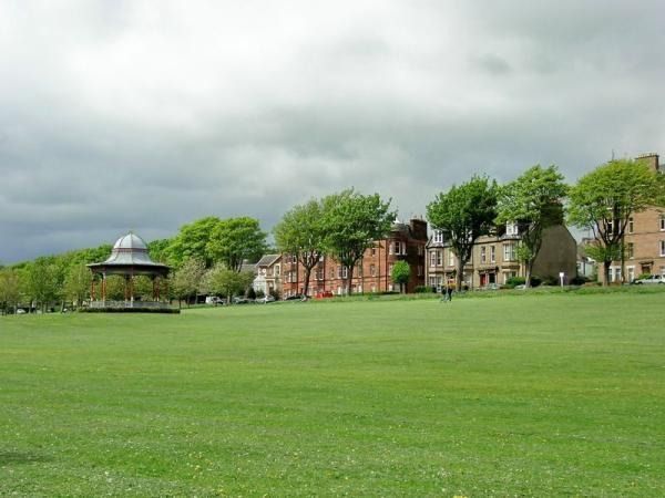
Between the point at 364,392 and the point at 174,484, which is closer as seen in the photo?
the point at 174,484

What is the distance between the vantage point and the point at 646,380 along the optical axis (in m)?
24.1

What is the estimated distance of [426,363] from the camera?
96.1 feet

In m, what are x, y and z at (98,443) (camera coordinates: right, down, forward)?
(-4.22, 3.50, 14.02)

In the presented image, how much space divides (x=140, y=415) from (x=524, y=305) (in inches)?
2147

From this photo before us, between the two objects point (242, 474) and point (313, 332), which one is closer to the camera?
point (242, 474)

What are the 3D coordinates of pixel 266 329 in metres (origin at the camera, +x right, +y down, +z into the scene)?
(-4.44, 5.41, 52.41)

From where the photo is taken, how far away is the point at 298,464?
12.5m

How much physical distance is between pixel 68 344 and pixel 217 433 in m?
28.4

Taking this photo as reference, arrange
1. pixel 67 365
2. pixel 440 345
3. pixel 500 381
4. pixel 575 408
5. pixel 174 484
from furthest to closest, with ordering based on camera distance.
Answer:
pixel 440 345 → pixel 67 365 → pixel 500 381 → pixel 575 408 → pixel 174 484

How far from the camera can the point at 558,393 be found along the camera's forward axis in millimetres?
21266

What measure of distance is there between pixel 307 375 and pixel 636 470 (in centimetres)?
1408

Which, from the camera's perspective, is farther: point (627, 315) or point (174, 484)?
point (627, 315)

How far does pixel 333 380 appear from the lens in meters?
24.1

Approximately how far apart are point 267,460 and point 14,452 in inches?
169

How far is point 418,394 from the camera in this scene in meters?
21.1

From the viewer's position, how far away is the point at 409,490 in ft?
35.9

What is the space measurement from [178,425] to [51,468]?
425 centimetres

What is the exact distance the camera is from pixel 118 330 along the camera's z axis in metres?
55.6

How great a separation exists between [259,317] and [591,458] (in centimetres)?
6012

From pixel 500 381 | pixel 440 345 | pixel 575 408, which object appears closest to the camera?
pixel 575 408

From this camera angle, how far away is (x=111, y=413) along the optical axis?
57.6ft

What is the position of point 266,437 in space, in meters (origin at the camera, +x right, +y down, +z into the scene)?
(-1.26, 3.61, 14.85)
